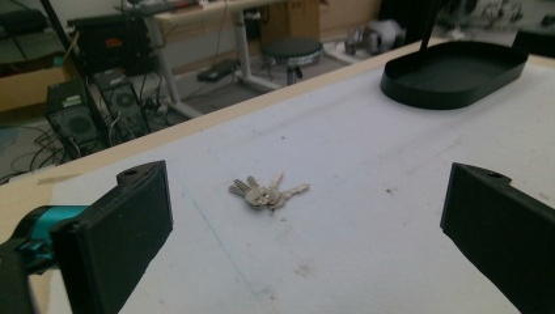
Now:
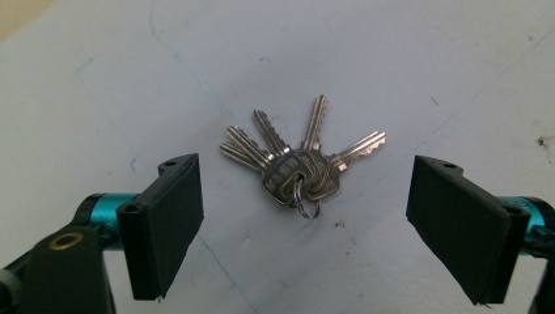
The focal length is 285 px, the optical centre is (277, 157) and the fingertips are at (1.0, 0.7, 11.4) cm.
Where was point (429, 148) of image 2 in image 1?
[332, 192]
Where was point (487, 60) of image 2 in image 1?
[360, 163]
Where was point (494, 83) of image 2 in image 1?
[363, 170]
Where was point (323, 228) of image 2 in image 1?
[275, 221]
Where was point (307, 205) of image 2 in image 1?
[267, 211]
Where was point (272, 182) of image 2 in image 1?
[250, 198]
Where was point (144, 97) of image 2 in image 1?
[198, 171]
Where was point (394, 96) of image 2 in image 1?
[316, 173]
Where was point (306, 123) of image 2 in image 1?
[272, 180]
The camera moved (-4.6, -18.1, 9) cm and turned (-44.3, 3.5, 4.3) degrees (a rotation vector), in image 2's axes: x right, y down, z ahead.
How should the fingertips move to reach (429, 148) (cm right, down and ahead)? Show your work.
In image 1: (332, 192)
Lens distortion: small
Without the rotation = (332, 192) rotated by (44.3, -3.5, -4.3) degrees = (318, -64)
Parallax in y = -64 - 148 = -212 px
Pixels from centre = -64 - 157 = -221 px
Depth = (focal length * move down - pixels from centre * move ahead) / parallax = (285 * (-18.1) - (-221) * 9) / (-212) = (-5158.5 - (-1989)) / (-212) = -3169.5 / (-212) = 15.0 cm
Right of the camera = (x - centre x) * depth / focal length = (429 - 277) * 15.0 / 285 = 8.0 cm
Down from the camera = (y - centre y) * depth / focal length = (148 - 157) * 15.0 / 285 = -0.5 cm
Offset = (right, down, depth) - fingertips = (8.0, -0.5, 15.0) - (1.0, 0.7, 11.4) = (7.0, -1.2, 3.6) cm
Between the fingers? no
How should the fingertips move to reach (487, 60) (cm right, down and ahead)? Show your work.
In image 1: (360, 163)
Lens distortion: small
Without the rotation = (360, 163) rotated by (44.3, -3.5, -4.3) degrees = (358, -116)
Parallax in y = -116 - 60 = -176 px
Pixels from centre = -116 - 157 = -273 px
Depth = (focal length * move down - pixels from centre * move ahead) / parallax = (285 * (-18.1) - (-273) * 9) / (-176) = (-5158.5 - (-2457)) / (-176) = -2701.5 / (-176) = 15.3 cm
Right of the camera = (x - centre x) * depth / focal length = (487 - 277) * 15.3 / 285 = 11.3 cm
Down from the camera = (y - centre y) * depth / focal length = (60 - 157) * 15.3 / 285 = -5.2 cm
Offset = (right, down, depth) - fingertips = (11.3, -5.2, 15.3) - (1.0, 0.7, 11.4) = (10.3, -5.9, 3.9) cm
Between the fingers? no
